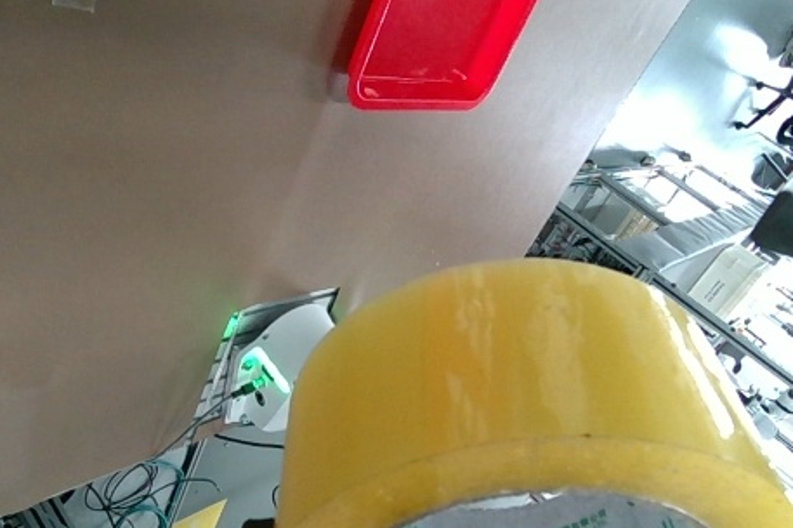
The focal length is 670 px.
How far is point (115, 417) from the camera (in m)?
0.854
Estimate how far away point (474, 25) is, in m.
0.816
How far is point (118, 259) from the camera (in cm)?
67.7
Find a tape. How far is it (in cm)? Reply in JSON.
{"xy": [528, 424], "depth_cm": 10.3}
